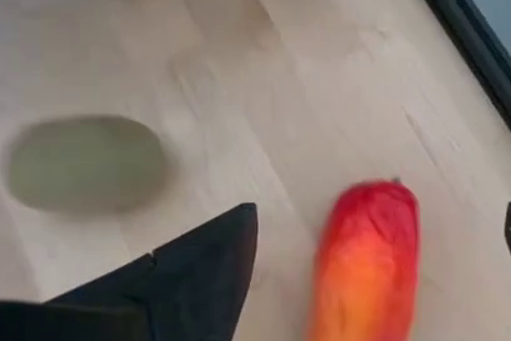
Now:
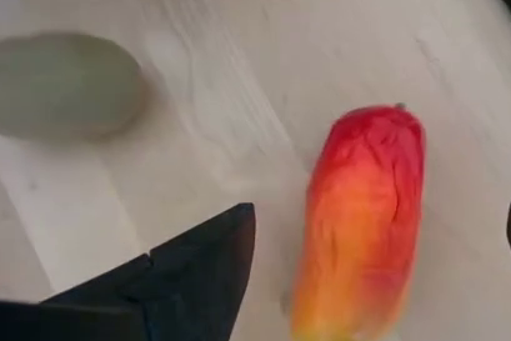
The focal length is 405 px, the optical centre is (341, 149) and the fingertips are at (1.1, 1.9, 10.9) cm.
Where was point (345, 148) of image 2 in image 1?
[350, 220]
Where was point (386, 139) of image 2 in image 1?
[386, 213]
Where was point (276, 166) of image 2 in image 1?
[283, 233]
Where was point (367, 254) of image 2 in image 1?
[373, 320]
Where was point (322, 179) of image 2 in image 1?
[329, 249]
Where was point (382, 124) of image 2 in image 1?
[383, 199]
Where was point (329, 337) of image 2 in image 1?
out of view
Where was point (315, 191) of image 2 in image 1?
[322, 260]
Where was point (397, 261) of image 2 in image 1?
[400, 325]
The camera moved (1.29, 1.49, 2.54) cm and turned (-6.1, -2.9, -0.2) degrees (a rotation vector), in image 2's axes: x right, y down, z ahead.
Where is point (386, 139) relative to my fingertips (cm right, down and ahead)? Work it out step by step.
Match in image 1: (386, 213)
Lens distortion: small
Corrected for the turn = (386, 213) rotated by (6.1, 2.9, 0.2) degrees = (406, 170)
Parallax in y = 170 - 139 = 31 px
Pixels from centre = 170 - 149 = 21 px
Depth = (focal length * move down - pixels from centre * move ahead) / parallax = (405 * 1.49 - 21 * 2.54) / 31 = (603.45 - 53.34) / 31 = 550.11 / 31 = 17.7 cm
Right of the camera = (x - centre x) * depth / focal length = (386 - 341) * 17.7 / 405 = 2.0 cm
Down from the camera = (y - centre y) * depth / focal length = (139 - 149) * 17.7 / 405 = -0.4 cm
From the fingertips = (right, down, depth) - fingertips = (2.0, -0.4, 17.7) - (1.1, 1.9, 10.9) = (0.9, -2.3, 6.8) cm
Between the fingers? no
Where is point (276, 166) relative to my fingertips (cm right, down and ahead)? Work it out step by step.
Match in image 1: (283, 233)
Lens distortion: small
Corrected for the turn = (283, 233) rotated by (6.1, 2.9, 0.2) degrees = (304, 188)
Parallax in x = 304 - 276 = 28 px
Pixels from centre = 304 - 341 = -37 px
Depth = (focal length * move right - pixels from centre * move ahead) / parallax = (405 * 1.29 - (-37) * 2.54) / 28 = (522.45 - (-93.98)) / 28 = 616.43 / 28 = 22.0 cm
Right of the camera = (x - centre x) * depth / focal length = (276 - 341) * 22.0 / 405 = -3.5 cm
Down from the camera = (y - centre y) * depth / focal length = (166 - 149) * 22.0 / 405 = 0.9 cm
From the fingertips = (right, down, depth) - fingertips = (-3.5, 0.9, 22.0) - (1.1, 1.9, 10.9) = (-4.6, -1.0, 11.1) cm
Between the fingers? no
